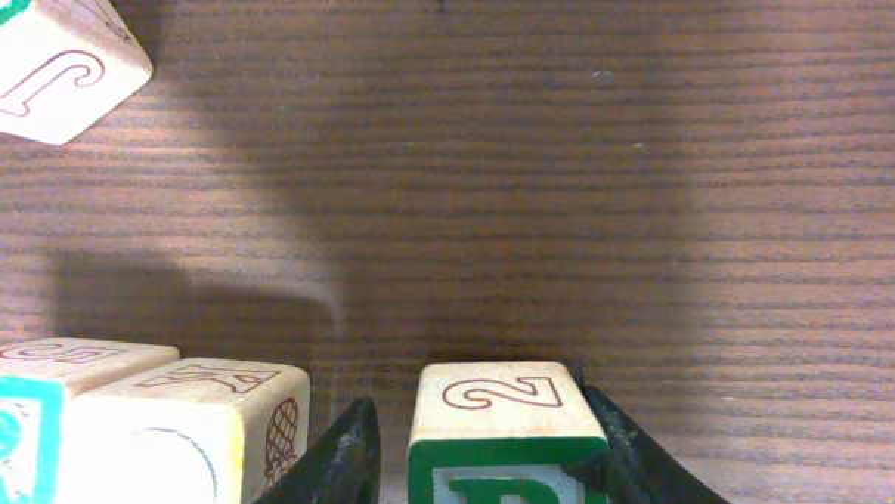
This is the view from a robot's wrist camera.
In the end effector's frame, the pale yellow-faced wooden cube near (74, 58)'s up/down displacement from the approach line is 6.9 centimeters up.
Along where the gripper points, the separation between its tips and the pale yellow-faced wooden cube near (74, 58) is 2.5 centimeters.
The left/right gap between the gripper fingers and the pale yellow-faced wooden cube near (74, 58) measures 7.4 centimeters left.
